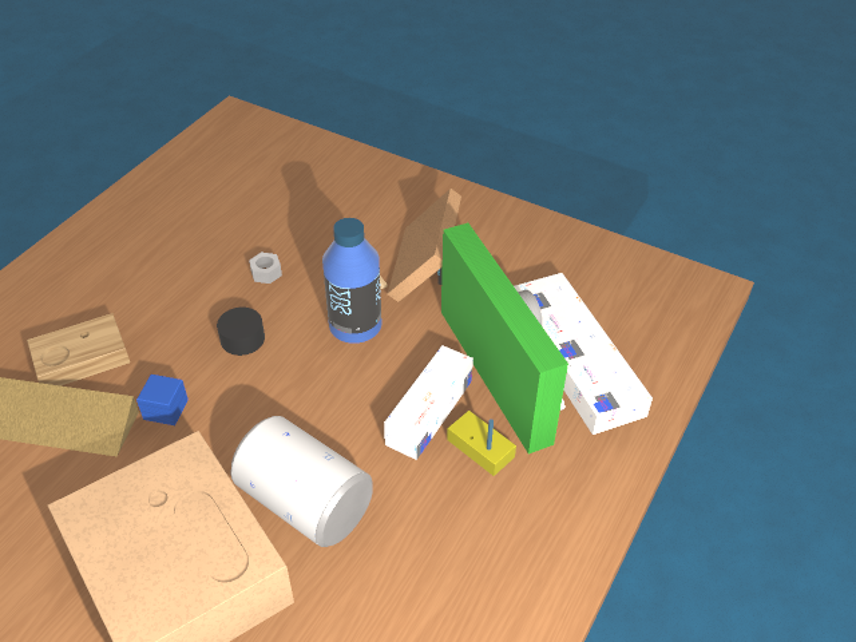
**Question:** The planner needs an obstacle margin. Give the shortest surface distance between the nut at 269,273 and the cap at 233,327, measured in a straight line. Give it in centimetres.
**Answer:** roughly 6.4 cm

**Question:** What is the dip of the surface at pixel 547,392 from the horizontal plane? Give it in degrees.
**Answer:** roughly 90 deg

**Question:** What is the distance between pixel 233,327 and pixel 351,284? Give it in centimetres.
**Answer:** roughly 14.1 cm

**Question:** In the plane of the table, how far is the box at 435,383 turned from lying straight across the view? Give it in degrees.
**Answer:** roughly 61 deg

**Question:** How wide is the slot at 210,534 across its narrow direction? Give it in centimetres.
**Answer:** roughly 3.4 cm

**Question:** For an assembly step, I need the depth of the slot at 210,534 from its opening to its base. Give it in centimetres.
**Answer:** roughly 0.3 cm

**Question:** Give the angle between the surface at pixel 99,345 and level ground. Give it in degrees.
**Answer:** roughly 0 deg

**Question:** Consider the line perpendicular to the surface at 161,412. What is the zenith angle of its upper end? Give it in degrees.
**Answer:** roughly 90 deg

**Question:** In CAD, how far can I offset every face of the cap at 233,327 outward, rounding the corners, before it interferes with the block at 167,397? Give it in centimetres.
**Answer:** roughly 7.1 cm

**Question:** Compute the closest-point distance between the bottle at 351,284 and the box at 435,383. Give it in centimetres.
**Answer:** roughly 8.5 cm

